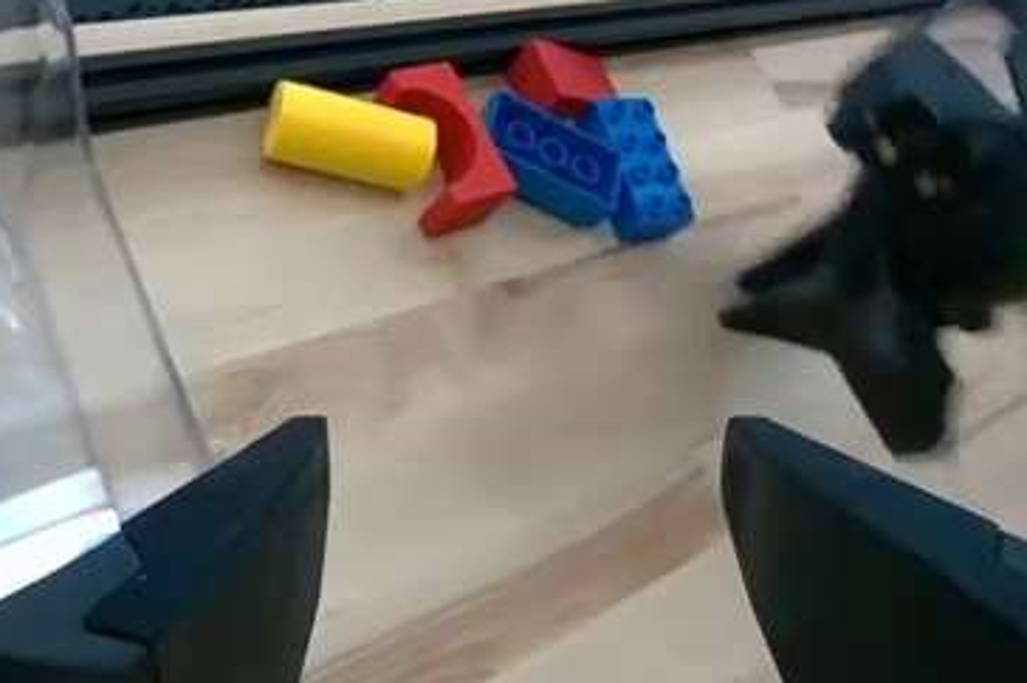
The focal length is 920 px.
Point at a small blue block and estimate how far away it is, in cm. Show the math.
Location: (562, 165)
Opposite edges: (491, 132), (615, 199)
Span in pixels = sqrt((615 - 491)^2 + (199 - 132)^2) = 141 px
Physical span: about 6.2 cm
Depth = focal length * physical span / span in pixels = 920 * 6.2 / 141 = 40.5 cm
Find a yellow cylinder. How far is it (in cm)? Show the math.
Location: (342, 136)
Opposite edges: (269, 118), (431, 157)
Span in pixels = sqrt((431 - 269)^2 + (157 - 118)^2) = 167 px
Physical span: about 6.2 cm
Depth = focal length * physical span / span in pixels = 920 * 6.2 / 167 = 34.2 cm
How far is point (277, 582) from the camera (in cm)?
8.2
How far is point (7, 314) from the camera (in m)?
0.284
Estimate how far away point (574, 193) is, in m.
0.382
